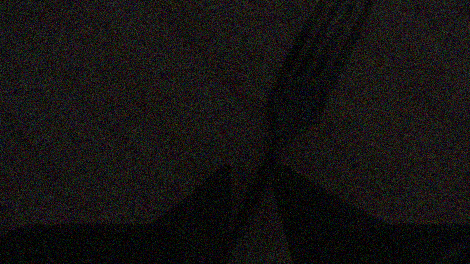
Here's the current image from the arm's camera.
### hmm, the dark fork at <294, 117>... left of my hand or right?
right

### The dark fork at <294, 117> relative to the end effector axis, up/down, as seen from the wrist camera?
1 inch up

